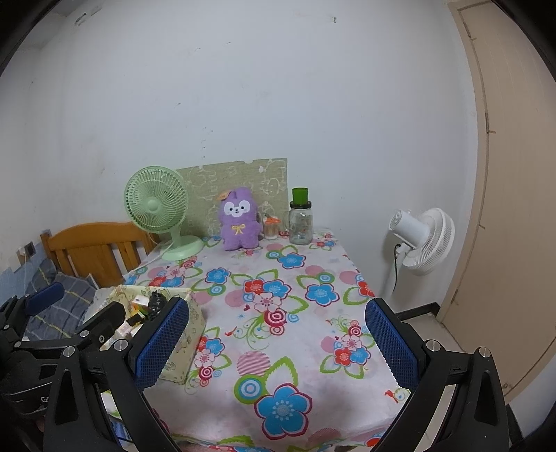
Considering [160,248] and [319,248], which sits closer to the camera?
[319,248]

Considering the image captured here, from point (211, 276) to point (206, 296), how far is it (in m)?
0.090

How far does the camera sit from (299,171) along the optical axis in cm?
76.0

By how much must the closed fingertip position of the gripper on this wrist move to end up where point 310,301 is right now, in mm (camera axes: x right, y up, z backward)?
(76, -105, -334)

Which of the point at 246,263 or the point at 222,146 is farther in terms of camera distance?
the point at 222,146

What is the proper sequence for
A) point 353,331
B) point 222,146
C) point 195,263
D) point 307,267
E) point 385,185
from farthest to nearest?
point 385,185
point 222,146
point 195,263
point 307,267
point 353,331

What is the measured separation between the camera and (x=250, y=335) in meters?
0.380

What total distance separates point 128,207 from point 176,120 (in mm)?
362

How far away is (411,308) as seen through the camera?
3.688 ft

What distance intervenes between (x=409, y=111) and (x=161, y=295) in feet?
3.455

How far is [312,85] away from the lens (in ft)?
2.043

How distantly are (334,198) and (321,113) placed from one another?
13.08 inches

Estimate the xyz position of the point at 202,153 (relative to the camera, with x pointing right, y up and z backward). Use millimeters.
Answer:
(-270, 311, -706)

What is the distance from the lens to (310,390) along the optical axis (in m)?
0.266

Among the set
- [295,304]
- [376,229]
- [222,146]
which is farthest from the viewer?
[376,229]

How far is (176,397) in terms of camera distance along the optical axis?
0.245 meters

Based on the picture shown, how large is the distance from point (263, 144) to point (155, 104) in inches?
18.29

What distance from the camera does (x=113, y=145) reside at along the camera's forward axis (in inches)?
25.15

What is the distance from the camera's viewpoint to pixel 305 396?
0.839 feet

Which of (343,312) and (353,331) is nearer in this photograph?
(353,331)

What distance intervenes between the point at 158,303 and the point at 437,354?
386mm

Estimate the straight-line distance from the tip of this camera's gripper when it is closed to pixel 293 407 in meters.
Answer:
0.238

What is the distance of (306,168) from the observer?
0.756m

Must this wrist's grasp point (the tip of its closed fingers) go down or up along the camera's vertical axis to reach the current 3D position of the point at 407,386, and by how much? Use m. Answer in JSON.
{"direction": "down", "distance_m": 0.022}

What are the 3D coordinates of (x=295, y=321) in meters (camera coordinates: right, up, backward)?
(0.039, -0.168, -0.409)

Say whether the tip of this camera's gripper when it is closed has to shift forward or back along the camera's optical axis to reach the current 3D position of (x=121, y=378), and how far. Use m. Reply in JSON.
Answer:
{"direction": "back", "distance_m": 0.083}

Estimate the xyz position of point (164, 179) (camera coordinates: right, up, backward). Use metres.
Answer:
(-0.318, 0.167, -0.538)
